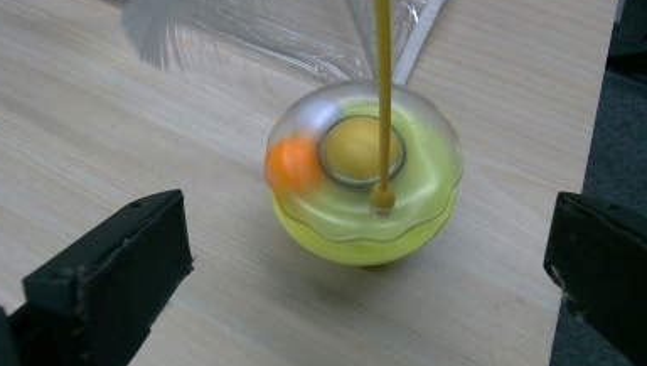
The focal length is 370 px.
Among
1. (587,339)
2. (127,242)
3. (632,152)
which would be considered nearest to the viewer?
(127,242)

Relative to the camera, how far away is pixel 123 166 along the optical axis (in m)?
0.21

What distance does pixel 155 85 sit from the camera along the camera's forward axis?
0.783ft

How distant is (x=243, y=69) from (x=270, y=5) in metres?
0.06

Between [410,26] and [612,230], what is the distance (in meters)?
0.23

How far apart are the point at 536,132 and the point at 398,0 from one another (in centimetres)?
13.9

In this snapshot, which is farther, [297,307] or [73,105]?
[73,105]

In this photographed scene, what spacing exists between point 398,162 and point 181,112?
5.81 inches

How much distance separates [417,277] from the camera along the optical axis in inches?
7.41

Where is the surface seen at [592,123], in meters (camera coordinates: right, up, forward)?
(0.176, 0.039, 0.233)

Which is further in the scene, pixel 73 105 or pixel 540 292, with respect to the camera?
pixel 73 105

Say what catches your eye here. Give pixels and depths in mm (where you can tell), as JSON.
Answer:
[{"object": "thin yellow stalk", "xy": [381, 76]}, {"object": "yellow-green toy", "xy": [366, 174], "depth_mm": 147}, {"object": "orange ball", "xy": [292, 164], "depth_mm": 153}]

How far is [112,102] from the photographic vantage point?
0.761 feet

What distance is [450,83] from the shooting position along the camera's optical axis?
24.5 centimetres

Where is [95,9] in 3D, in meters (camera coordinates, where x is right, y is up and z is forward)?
(-0.166, 0.127, 0.268)

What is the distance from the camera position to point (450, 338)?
0.18 m

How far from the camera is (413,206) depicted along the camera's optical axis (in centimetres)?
14.5

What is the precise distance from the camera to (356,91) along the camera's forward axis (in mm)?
170
